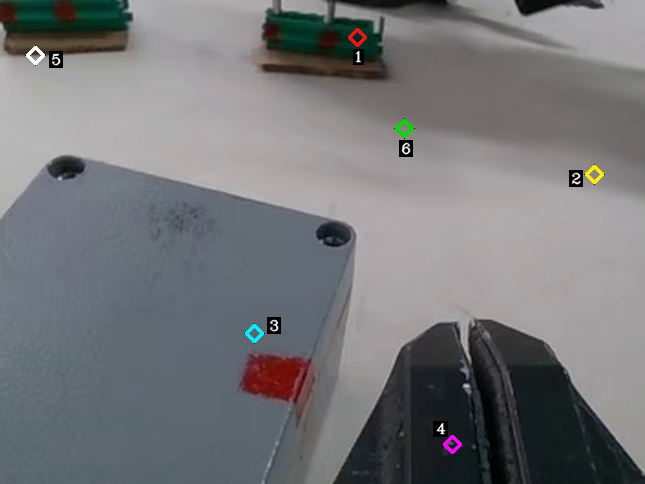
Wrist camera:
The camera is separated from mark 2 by 0.260 m.
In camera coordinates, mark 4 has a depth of 0.067 m.
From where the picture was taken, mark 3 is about 0.139 m away.
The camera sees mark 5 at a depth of 0.287 m.
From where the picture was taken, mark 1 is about 0.287 m away.
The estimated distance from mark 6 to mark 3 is 0.151 m.
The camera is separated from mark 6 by 0.270 m.
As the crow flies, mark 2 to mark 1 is 0.106 m.
